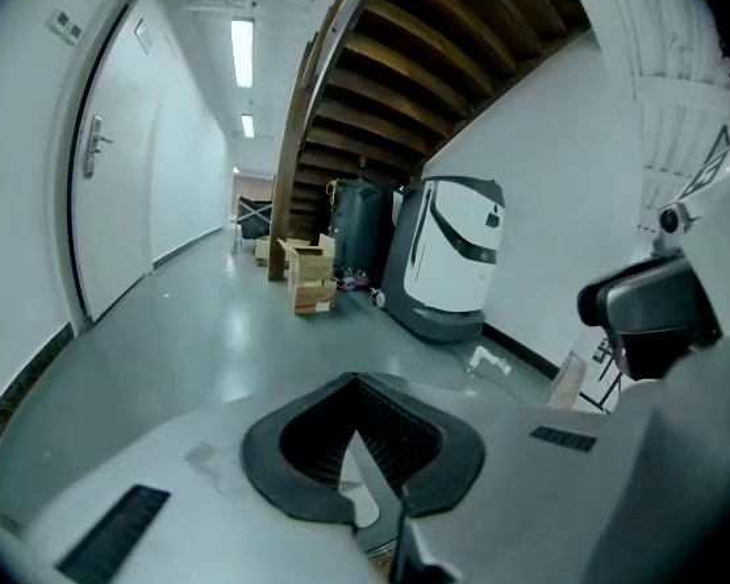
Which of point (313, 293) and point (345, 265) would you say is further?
point (345, 265)

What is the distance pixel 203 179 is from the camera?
2.331 m

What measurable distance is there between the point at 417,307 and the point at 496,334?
2.491 ft

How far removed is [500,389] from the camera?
928mm

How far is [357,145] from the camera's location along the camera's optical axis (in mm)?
1608

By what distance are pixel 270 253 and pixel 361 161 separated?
1.216 m

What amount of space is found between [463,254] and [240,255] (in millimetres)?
2668

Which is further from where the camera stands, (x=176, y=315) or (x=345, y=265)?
(x=345, y=265)

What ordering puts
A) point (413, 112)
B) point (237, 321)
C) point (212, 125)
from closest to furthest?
point (237, 321)
point (413, 112)
point (212, 125)

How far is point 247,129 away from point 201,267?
3.208m

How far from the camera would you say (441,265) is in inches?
46.52

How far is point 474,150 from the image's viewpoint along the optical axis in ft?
4.578

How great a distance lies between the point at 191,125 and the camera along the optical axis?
1427 millimetres

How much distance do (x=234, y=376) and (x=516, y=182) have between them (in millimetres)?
2077

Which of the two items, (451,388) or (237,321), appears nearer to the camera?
(451,388)

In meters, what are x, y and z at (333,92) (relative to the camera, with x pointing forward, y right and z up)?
(1.087, -0.216, 1.512)

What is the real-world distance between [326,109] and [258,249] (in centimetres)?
161.0

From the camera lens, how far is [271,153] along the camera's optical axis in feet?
12.245

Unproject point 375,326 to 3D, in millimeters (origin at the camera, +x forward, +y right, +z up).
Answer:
(1381, 74, -244)

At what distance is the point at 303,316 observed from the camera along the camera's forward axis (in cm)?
131.8

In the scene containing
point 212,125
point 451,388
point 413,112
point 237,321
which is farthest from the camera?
point 212,125

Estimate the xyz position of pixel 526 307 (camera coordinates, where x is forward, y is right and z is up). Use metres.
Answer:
(1.203, 1.135, -0.121)

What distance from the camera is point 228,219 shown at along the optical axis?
4.311 metres
